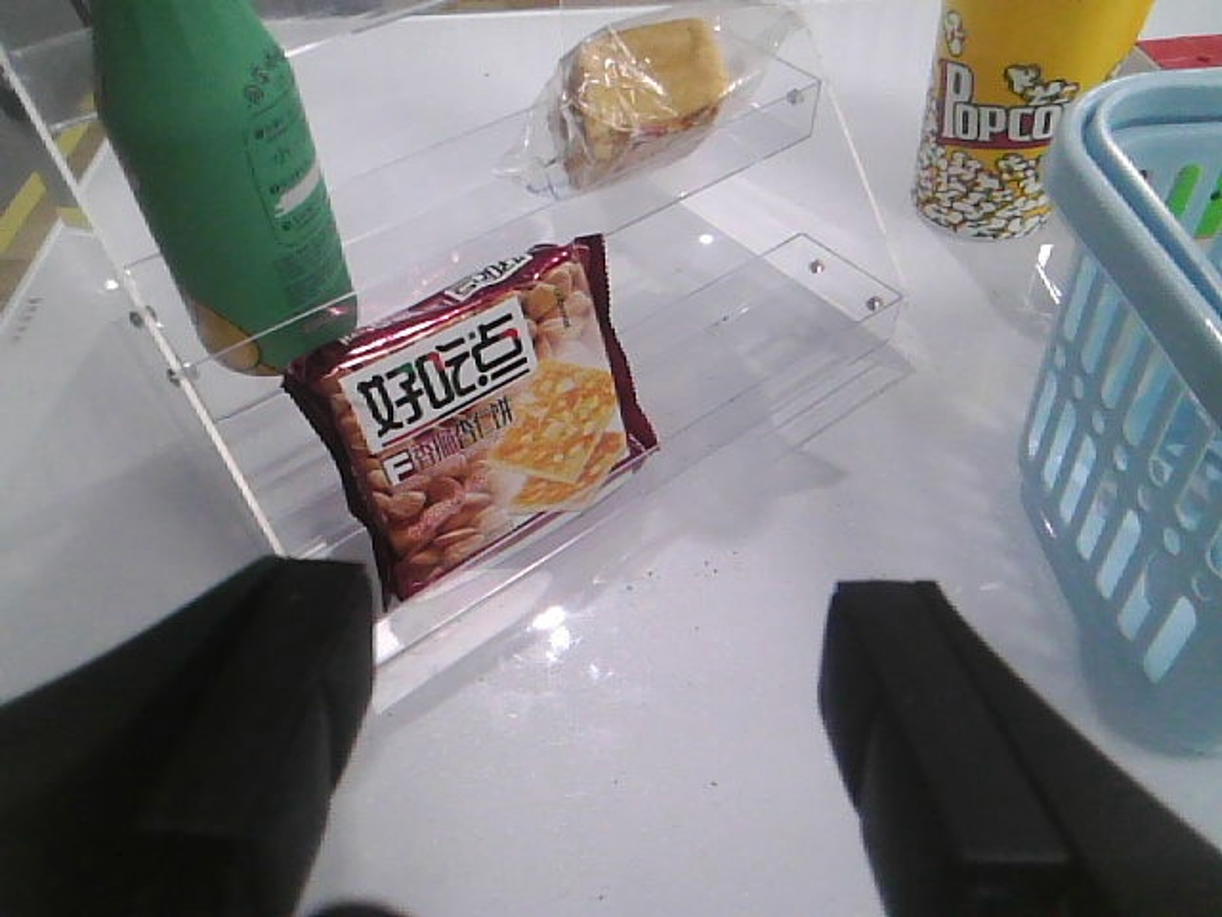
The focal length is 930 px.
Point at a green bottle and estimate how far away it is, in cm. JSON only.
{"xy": [201, 113], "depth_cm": 30.3}
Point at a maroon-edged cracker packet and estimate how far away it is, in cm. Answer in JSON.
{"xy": [478, 415], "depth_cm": 38.4}
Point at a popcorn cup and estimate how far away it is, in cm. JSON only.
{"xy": [1016, 58], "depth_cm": 50.0}
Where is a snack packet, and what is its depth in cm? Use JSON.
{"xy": [642, 90], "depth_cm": 41.8}
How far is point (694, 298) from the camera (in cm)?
56.4
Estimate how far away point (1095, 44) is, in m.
0.49
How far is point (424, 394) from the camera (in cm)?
36.7
